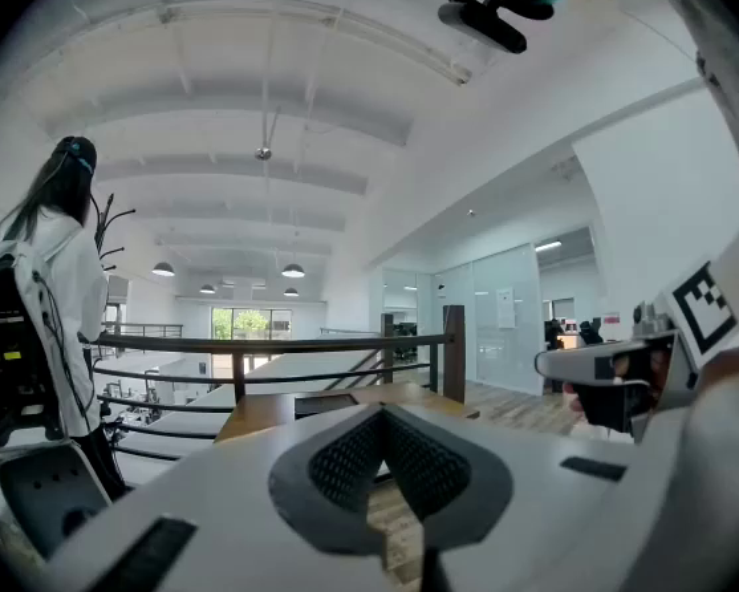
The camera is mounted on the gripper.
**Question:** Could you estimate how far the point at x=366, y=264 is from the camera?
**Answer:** Estimated at 3739 mm.

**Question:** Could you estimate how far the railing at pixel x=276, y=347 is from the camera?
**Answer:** Estimated at 1161 mm.

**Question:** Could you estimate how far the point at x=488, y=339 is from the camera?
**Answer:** Estimated at 3491 mm.

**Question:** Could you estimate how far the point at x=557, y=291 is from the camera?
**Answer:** Estimated at 5003 mm.

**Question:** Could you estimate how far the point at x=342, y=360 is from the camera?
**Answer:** Estimated at 3027 mm.

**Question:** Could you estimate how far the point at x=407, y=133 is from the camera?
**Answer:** Estimated at 2497 mm.

